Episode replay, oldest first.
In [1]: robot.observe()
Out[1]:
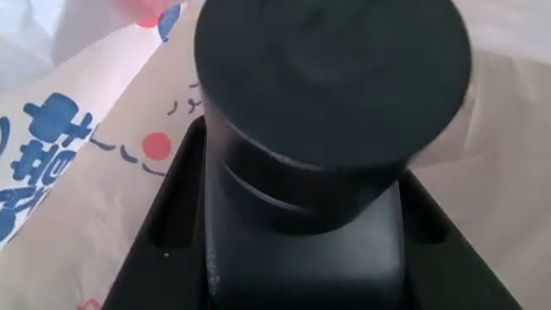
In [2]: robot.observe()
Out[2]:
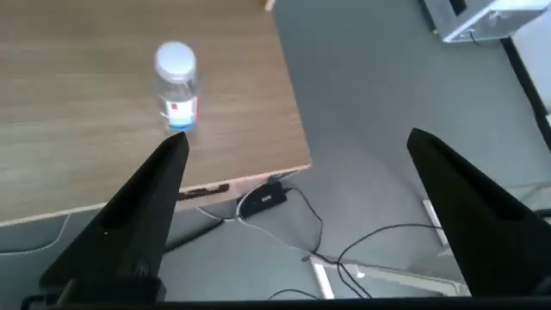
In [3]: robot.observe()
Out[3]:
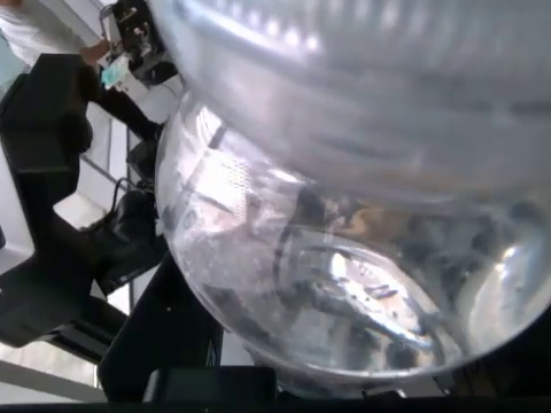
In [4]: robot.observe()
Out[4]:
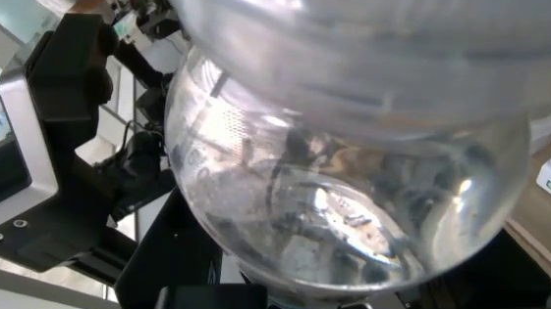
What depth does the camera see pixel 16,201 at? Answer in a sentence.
The camera sees pixel 16,201 at a depth of 0.203m.

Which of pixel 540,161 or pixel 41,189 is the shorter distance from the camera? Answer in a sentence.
Pixel 540,161 and pixel 41,189 differ in depth, and the closer of them is pixel 41,189.

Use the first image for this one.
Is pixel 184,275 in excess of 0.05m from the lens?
Yes.

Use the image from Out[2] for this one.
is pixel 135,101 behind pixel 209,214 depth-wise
No.

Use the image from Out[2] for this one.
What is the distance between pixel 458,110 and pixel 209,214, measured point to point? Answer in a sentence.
The vector from pixel 458,110 to pixel 209,214 has a length of 1.679m.

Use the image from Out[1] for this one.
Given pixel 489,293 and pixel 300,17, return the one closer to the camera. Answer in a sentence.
Looking at pixel 489,293 and pixel 300,17, the camera sits closer to pixel 300,17.

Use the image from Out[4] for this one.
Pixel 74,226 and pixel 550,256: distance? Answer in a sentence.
As the crow flies, pixel 74,226 to pixel 550,256 is 0.597m.

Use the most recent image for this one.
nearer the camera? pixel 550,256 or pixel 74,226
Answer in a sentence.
Of pixel 550,256 and pixel 74,226, nearest the camera position is pixel 74,226.

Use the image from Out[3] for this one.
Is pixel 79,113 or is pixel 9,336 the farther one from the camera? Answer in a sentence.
Of pixel 79,113 and pixel 9,336, the more distant from the viewpoint is pixel 9,336.

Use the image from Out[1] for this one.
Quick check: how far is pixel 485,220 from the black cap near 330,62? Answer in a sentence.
The distance of pixel 485,220 from the black cap near 330,62 is about 0.123m.

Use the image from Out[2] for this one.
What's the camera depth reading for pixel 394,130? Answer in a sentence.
Pixel 394,130 sits 1.585m from the camera.

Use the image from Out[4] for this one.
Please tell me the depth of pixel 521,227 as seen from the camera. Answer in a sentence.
The distance between the lens and pixel 521,227 is 0.490m.

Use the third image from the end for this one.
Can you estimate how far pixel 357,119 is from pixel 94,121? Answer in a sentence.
Pixel 94,121 and pixel 357,119 sit about 1.322m from each other.

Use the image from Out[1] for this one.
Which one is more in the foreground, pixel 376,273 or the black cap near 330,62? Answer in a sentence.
Between pixel 376,273 and the black cap near 330,62, the one that comes first in depth is the black cap near 330,62.

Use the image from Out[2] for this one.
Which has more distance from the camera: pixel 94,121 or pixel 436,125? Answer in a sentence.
When pixel 436,125 and pixel 94,121 are compared by camera distance, the farther is pixel 436,125.

